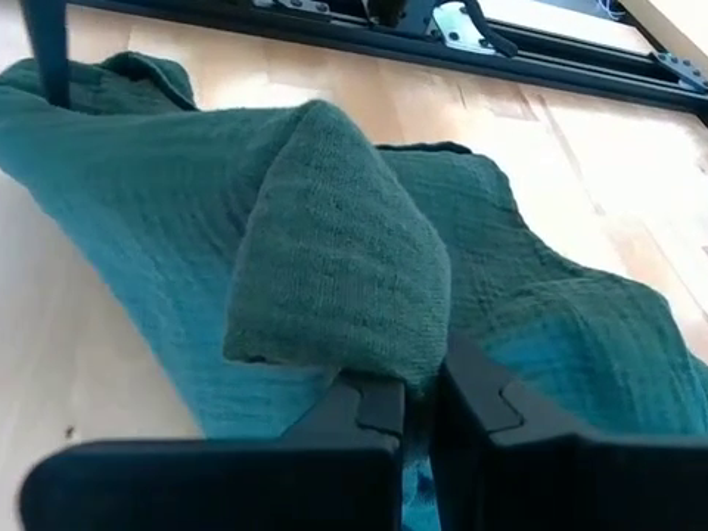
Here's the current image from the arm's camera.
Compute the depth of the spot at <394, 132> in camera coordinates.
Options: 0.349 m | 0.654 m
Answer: 0.349 m
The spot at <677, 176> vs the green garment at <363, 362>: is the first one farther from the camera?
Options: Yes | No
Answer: Yes
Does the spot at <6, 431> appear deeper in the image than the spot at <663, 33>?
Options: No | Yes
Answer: No
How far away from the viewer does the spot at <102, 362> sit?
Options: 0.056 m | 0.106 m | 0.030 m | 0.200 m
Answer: 0.200 m
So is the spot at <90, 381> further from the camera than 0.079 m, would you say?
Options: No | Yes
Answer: Yes
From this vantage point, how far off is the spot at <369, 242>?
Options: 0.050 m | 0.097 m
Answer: 0.097 m
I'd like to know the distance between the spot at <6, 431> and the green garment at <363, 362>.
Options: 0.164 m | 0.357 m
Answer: 0.164 m
